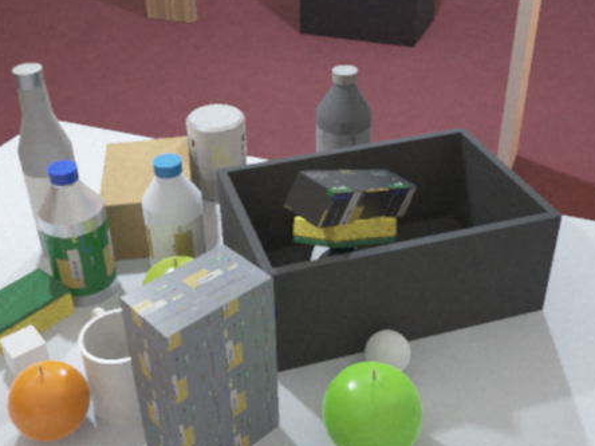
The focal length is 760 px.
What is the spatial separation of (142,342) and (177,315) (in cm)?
4.1

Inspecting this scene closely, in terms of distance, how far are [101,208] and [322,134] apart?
295 millimetres

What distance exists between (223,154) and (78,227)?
0.795 feet

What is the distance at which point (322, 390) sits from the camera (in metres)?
0.72

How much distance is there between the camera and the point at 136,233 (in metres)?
0.87

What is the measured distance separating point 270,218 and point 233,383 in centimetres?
29.6

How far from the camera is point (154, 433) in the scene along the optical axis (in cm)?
63.2

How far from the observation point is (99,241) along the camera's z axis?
31.18 inches

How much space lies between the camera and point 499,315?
2.590 feet

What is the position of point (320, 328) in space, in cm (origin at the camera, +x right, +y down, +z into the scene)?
(2.2, 10.1, 72.2)

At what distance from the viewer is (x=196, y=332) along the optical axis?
1.805 feet

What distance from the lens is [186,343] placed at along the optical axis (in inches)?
21.57

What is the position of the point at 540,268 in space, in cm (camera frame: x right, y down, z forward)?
(24.6, 4.6, 77.0)

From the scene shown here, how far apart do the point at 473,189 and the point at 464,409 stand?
0.29 meters

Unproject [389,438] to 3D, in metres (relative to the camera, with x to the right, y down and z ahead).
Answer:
(0.073, 0.171, 0.604)

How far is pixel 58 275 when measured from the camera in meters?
0.80

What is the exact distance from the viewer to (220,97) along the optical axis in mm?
2843
